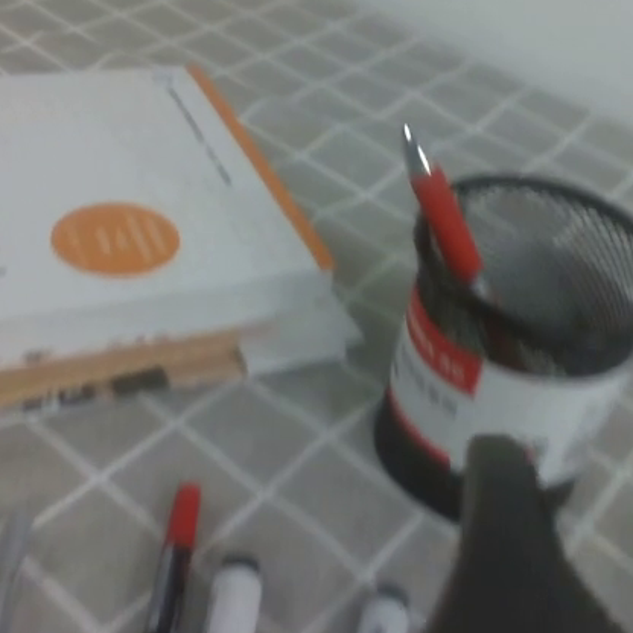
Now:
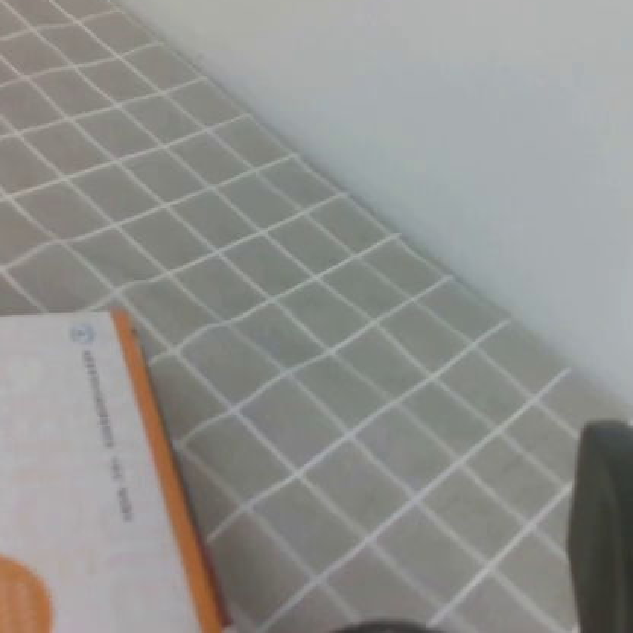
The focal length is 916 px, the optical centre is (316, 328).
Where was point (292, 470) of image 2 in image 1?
[361, 192]
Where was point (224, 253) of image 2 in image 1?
[269, 56]
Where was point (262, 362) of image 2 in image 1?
[318, 122]
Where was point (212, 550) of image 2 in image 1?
hidden
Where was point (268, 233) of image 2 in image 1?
[305, 41]
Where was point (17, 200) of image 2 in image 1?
[82, 30]
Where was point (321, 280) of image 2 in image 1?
[361, 69]
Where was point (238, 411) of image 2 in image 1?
[304, 156]
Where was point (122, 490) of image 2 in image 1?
[219, 166]
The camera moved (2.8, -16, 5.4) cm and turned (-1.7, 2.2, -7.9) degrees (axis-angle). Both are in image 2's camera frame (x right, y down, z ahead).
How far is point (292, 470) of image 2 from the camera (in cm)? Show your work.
Match in image 1: (361, 192)
Lens distortion: small
Corrected for the turn = (361, 192) rotated by (1.7, -2.2, 7.9) degrees = (346, 169)
Shift in y = 169 - 470 = -301 px
Pixels from centre = 169 - 328 = -159 px
Depth = (focal length · move down - pixels from centre · move ahead) / shift = (916 · (-16) - (-159) · 5.4) / (-301) = (-14656 - (-858.6)) / (-301) = -13797.4 / (-301) = 45.8 cm
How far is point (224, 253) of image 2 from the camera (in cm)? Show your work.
Match in image 1: (269, 56)
Lens distortion: small
Corrected for the turn = (269, 56) rotated by (1.7, -2.2, 7.9) degrees = (273, 19)
Shift in y = 19 - 253 = -234 px
Pixels from centre = 19 - 328 = -309 px
Depth = (focal length · move down - pixels from centre · move ahead) / shift = (916 · (-16) - (-309) · 5.4) / (-234) = (-14656 - (-1668.6)) / (-234) = -12987.4 / (-234) = 55.5 cm
